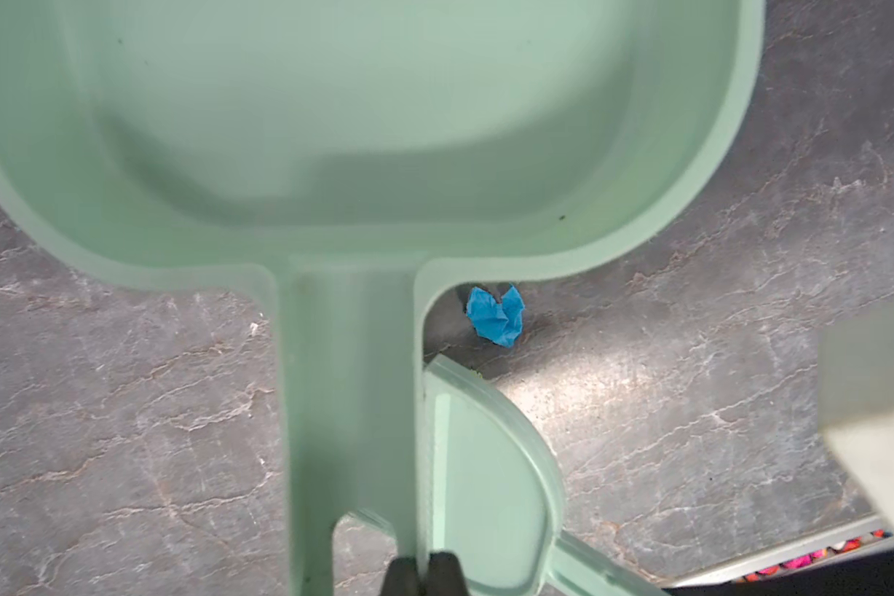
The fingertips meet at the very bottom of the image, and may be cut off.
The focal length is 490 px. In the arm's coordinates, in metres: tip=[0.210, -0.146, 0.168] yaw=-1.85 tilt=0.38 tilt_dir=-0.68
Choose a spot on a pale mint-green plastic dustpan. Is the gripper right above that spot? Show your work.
Pale mint-green plastic dustpan: pixel (338, 97)
Spot straight below the gripper: (357, 375)
Offset right in the image ≈ -0.011 m
Offset up in the image ≈ 0.097 m
Image right, in the arm's axes = (cos(yaw), sin(yaw)) = (cos(-1.85), sin(-1.85)) = (-0.276, -0.961)
Image up, in the arm's axes = (-sin(yaw), cos(yaw)) = (0.961, -0.276)
Move = offset right × image right + offset up × image up = -0.011 × (-0.276, -0.961) + 0.097 × (0.961, -0.276) = (0.096, -0.016) m
New position = tip + move = (0.210, -0.146) + (0.096, -0.016) = (0.306, -0.162) m
Distance to move = √(0.096² + (-0.016)²) = 0.097 m
Lined up (within 0.02 m)? 0.097 ≥ 0.02, so no
